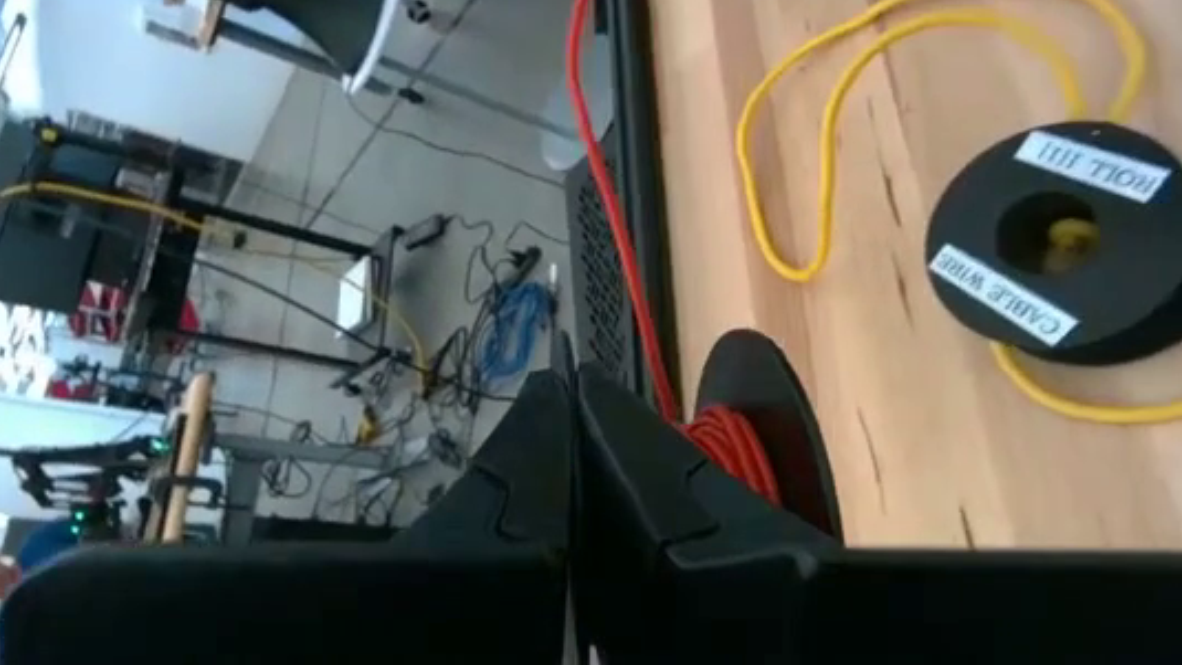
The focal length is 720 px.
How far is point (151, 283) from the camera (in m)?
2.382
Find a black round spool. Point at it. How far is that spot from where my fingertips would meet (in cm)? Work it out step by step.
Where the fingertips would meet: pixel (571, 406), depth ≈ 11.0 cm
Black round spool: pixel (1130, 288), depth ≈ 18.4 cm
Ahead = object depth − fingertip depth = 18.4 − 11.0 = 7.4 cm
Right of the fingertips ≈ 15.3 cm
Down from the fingertips ≈ -1.7 cm
Distance = √(ahead² + right² + down²) = √(7.4² + 15.3² + (-1.7)²) = 17.1 cm
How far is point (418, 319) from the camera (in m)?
2.689
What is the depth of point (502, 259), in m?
2.187
